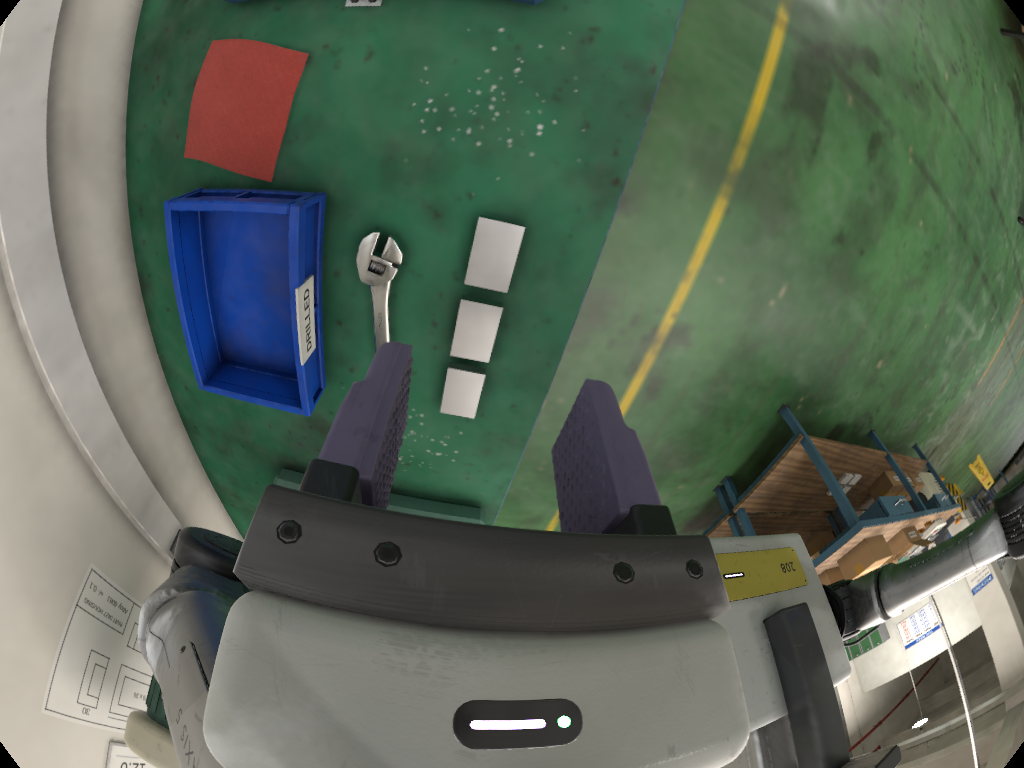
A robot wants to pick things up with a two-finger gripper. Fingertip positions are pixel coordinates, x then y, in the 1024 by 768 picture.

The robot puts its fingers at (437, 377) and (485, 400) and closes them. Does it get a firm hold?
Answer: Yes

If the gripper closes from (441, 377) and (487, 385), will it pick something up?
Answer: Yes

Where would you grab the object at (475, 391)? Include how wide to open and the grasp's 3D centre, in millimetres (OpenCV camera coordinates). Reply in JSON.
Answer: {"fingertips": [[438, 384], [487, 393]], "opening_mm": 70, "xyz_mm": [-68, 7, 520]}

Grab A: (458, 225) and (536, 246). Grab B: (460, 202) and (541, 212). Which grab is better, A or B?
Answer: A

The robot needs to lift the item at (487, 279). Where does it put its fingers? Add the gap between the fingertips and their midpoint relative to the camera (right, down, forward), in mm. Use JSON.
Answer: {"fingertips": [[463, 246], [525, 259]], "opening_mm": 71, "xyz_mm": [-20, -146, 403]}

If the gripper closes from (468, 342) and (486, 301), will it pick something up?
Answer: No

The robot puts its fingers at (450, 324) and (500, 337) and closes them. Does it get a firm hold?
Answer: Yes

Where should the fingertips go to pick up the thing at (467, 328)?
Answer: [[447, 321], [503, 333]]

